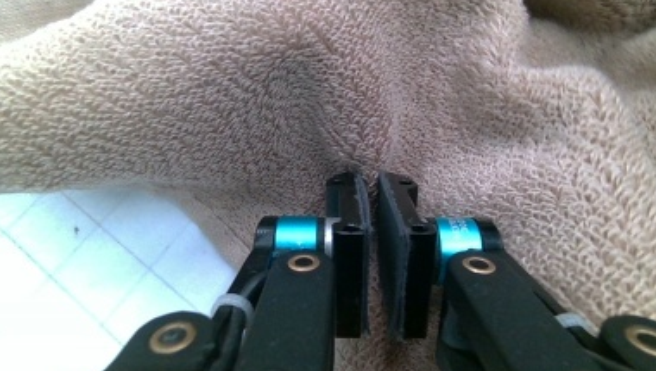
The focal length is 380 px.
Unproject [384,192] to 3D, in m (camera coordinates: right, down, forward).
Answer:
(0.014, 0.002, 0.094)

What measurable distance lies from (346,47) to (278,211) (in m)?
0.05

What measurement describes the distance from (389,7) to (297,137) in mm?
46

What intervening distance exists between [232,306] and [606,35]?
153 millimetres

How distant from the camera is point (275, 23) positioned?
9.0 centimetres

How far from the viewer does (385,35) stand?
0.359 feet

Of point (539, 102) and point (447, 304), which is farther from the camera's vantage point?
point (539, 102)

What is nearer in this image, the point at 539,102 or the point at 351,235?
the point at 351,235

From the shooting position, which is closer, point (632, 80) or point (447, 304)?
point (447, 304)

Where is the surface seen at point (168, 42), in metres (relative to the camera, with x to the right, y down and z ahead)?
(-0.037, -0.033, 0.087)

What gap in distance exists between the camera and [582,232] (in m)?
0.09

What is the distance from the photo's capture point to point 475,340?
6.0cm

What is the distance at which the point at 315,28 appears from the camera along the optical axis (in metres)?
0.09

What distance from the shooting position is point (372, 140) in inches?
4.08

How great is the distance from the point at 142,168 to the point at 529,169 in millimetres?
97

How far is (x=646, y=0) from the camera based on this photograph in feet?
0.40

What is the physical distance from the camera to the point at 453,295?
70 mm
